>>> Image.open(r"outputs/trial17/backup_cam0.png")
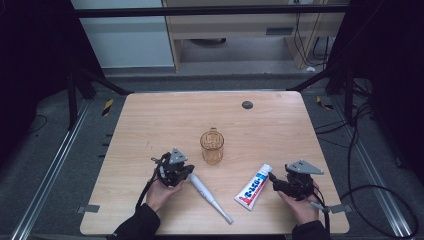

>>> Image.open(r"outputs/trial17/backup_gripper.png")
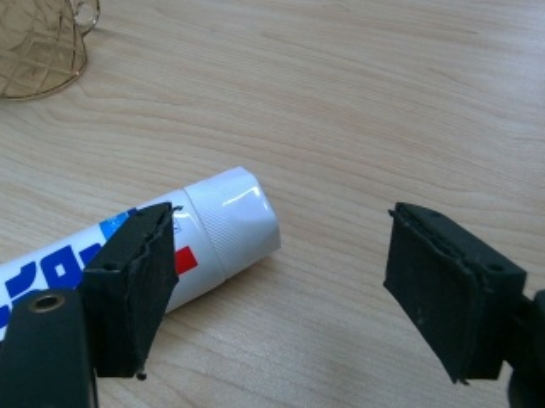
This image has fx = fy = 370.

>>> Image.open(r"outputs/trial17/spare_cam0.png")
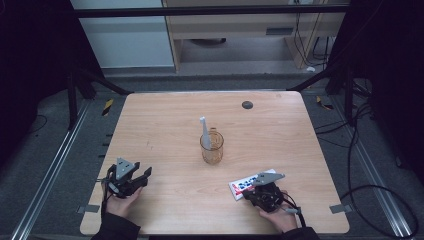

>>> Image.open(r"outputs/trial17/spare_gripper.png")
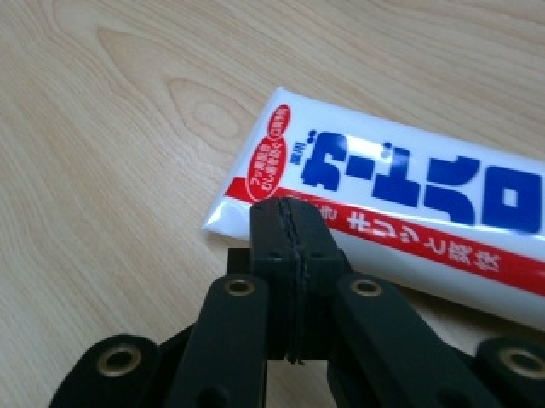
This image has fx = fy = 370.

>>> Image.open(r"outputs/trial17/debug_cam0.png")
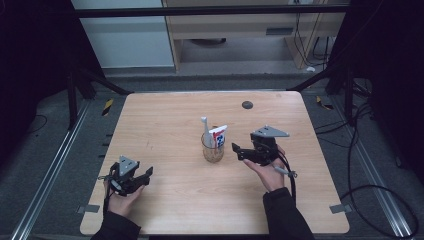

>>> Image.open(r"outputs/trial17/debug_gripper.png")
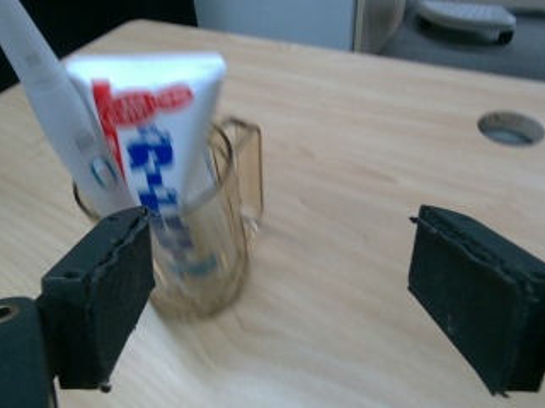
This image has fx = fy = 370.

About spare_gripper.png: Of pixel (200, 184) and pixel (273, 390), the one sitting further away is pixel (200, 184).
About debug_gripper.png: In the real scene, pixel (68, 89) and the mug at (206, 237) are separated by 90 millimeters, point to point.
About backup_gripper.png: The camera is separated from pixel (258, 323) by 142 millimeters.
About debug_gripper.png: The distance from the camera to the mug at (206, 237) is 186 millimeters.
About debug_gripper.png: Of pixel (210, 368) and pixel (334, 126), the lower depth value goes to pixel (210, 368).
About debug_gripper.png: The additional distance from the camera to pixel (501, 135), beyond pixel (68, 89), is 179 millimeters.
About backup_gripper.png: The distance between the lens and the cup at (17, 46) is 199 millimeters.
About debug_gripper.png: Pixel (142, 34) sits 542 millimeters from the camera.
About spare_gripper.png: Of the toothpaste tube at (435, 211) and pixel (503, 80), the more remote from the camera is pixel (503, 80).
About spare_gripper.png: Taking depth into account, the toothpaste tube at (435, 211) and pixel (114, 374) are 89 millimeters apart.
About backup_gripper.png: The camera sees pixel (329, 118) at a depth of 213 millimeters.
